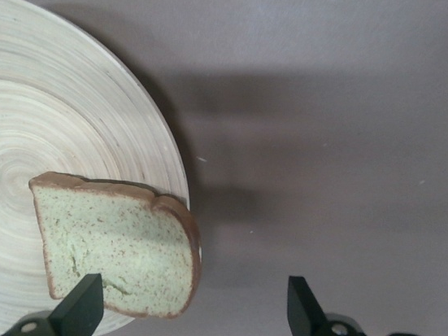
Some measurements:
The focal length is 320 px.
<question>Would panning the wrist camera slightly right bring the plate at pixel (48, 102) nearer the image centre?</question>
<answer>no</answer>
<question>For a grab at the centre of this view, which way would the grab be too far relative to the plate at pixel (48, 102), right or left?</question>
<answer>right</answer>
